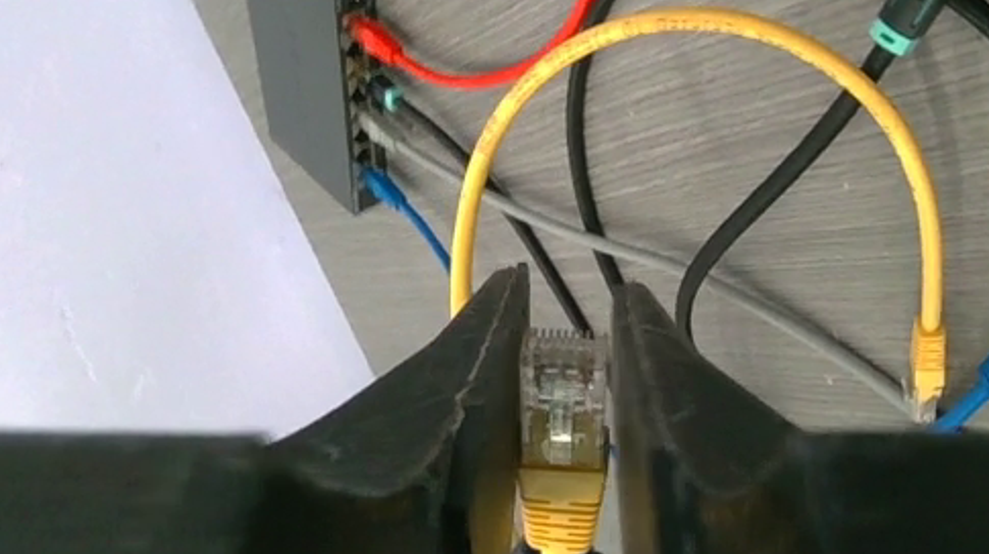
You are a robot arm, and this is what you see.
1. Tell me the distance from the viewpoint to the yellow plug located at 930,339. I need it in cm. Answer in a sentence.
From the look of it, the yellow plug located at 930,339 is 27.2 centimeters from the camera.
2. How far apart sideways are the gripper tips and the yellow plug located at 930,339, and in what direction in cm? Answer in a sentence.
The lateral offset of the yellow plug located at 930,339 from the gripper fingertips is 11.0 centimeters to the right.
